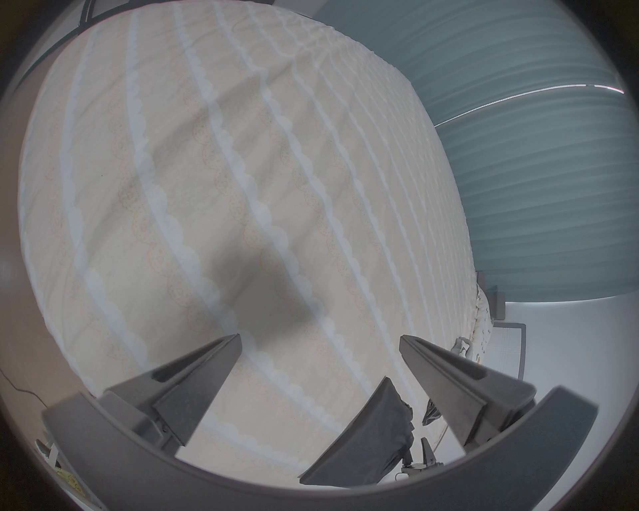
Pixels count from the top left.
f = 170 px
From the viewpoint of this photo, the surface at (203, 318) is 11.6 cm away.
The depth of the surface at (246, 195) is 14.3 cm.
Between the surface at (428, 304) and the surface at (266, 292), the more distant from the lens is the surface at (428, 304).
In the real scene, the surface at (266, 292) and the surface at (428, 304) are separated by 39.1 cm, point to point.
